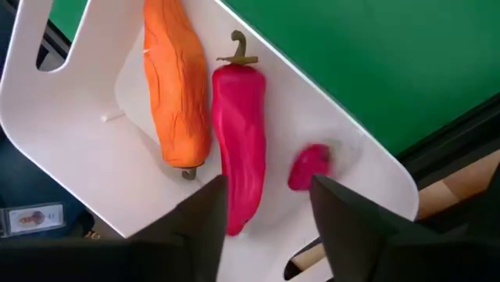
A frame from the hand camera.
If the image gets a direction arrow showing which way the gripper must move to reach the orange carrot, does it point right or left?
left
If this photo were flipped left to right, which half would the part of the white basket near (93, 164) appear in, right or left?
right
